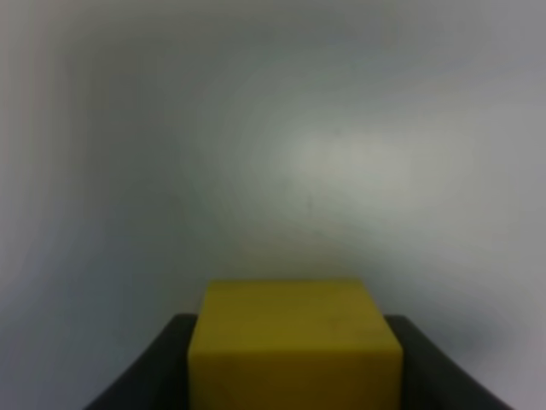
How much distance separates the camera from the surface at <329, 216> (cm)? 14.1 centimeters
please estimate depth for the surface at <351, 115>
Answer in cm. 13.4 centimeters
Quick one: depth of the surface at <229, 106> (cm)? 13.3 centimeters
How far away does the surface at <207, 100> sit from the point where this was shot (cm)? 13.2 centimeters
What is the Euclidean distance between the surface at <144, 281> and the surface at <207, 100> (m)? 0.053 meters
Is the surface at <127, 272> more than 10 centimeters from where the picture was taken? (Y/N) Y
